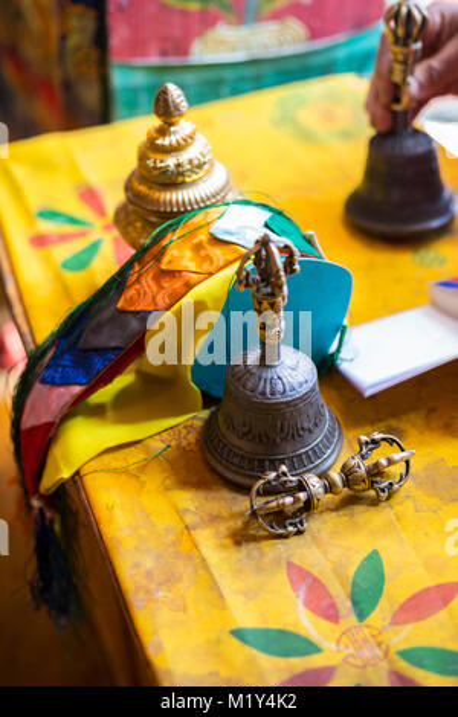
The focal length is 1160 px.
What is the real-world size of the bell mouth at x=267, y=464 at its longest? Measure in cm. 9.2
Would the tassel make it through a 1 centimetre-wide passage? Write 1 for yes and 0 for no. 0
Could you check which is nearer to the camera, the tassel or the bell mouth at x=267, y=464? bell mouth
